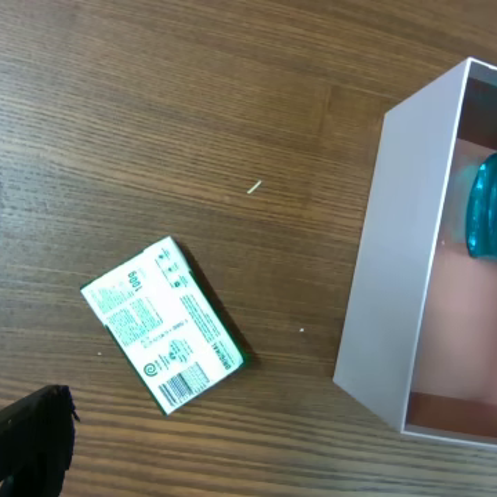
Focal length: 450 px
left or right to line up w/ the box near <166, 327>?
Answer: left
